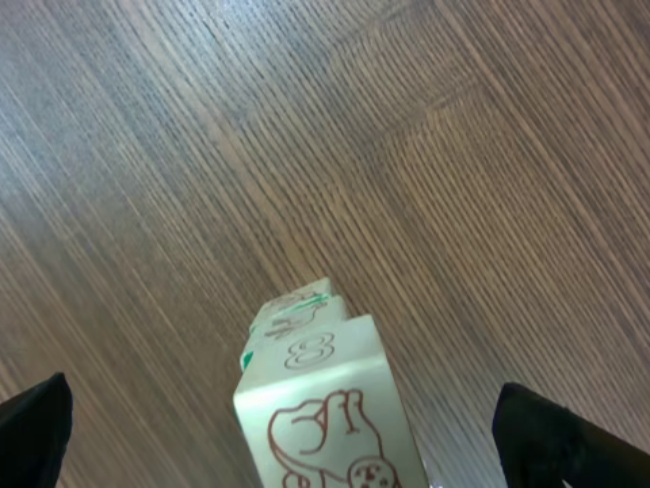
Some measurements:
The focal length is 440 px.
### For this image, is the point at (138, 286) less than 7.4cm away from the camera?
No

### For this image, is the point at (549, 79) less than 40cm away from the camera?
Yes

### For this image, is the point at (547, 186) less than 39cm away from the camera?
Yes

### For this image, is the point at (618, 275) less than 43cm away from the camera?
Yes

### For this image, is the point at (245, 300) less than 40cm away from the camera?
Yes

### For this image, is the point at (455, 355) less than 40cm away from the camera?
Yes

